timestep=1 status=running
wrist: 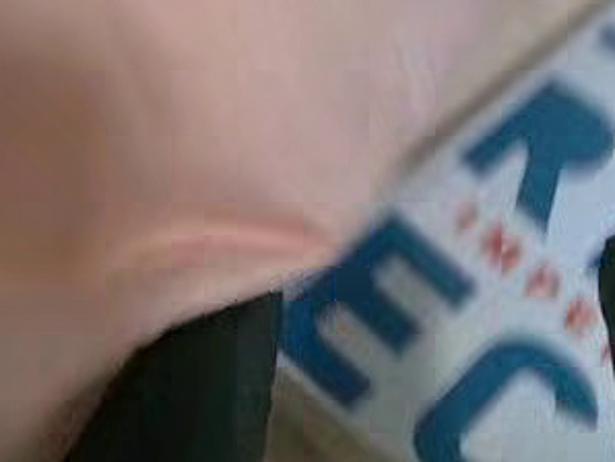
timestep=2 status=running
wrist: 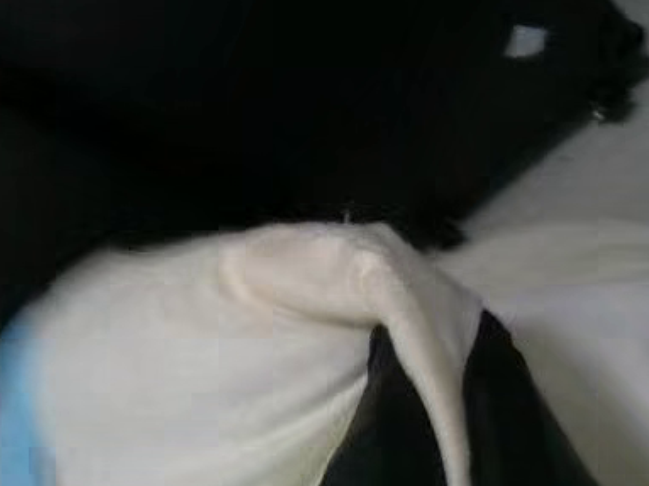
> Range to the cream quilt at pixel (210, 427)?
0.117 metres.
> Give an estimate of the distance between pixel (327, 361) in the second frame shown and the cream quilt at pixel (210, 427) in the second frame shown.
Somewhere around 0.028 metres.
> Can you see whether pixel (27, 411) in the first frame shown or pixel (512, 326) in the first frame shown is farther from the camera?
Pixel (512, 326) in the first frame shown is further away.
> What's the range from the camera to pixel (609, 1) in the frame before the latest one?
The camera is 0.187 metres from pixel (609, 1) in the frame before the latest one.
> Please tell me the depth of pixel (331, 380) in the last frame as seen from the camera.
The camera is 0.102 metres from pixel (331, 380) in the last frame.
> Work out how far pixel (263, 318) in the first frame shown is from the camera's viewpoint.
0.086 metres.
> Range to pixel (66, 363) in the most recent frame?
It's about 0.149 metres away.
